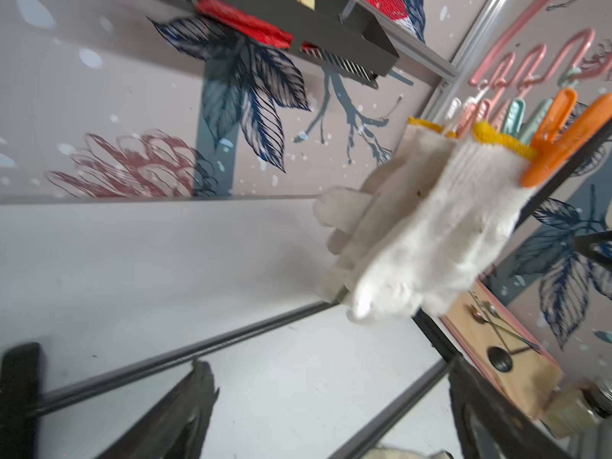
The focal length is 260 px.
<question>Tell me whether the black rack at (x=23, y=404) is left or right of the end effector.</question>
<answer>left</answer>
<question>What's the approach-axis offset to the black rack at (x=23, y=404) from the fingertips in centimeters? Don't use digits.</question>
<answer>seven centimetres</answer>
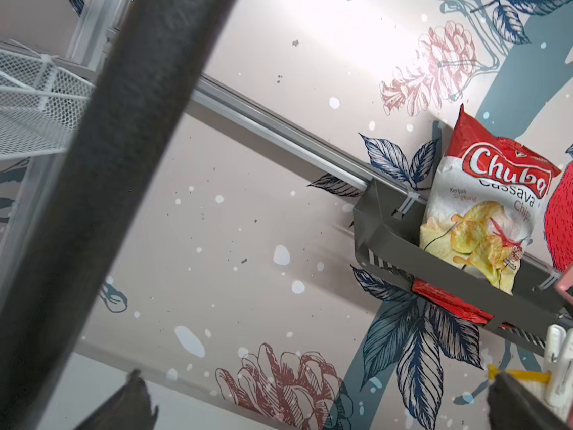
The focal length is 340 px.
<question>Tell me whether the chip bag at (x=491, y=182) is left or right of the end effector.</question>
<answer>right</answer>
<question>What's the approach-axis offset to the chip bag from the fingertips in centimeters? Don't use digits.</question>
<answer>thirty-six centimetres</answer>
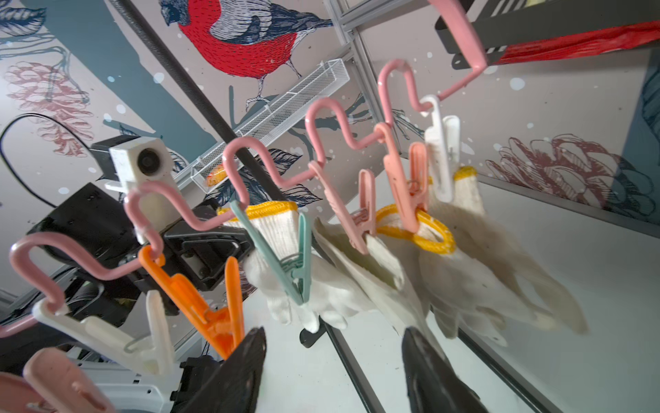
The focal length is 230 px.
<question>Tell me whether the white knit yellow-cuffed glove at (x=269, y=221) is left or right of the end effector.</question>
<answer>left</answer>
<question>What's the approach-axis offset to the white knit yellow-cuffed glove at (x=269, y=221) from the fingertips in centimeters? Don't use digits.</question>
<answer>nine centimetres</answer>
